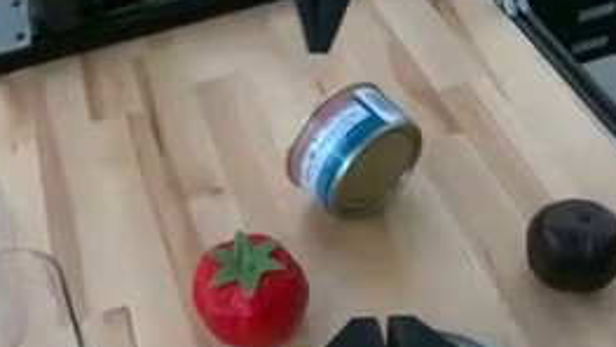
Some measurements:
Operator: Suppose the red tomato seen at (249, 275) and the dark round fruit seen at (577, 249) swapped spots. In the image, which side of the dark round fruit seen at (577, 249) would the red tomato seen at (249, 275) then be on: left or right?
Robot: right
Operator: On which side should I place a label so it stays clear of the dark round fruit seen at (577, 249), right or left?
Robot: left
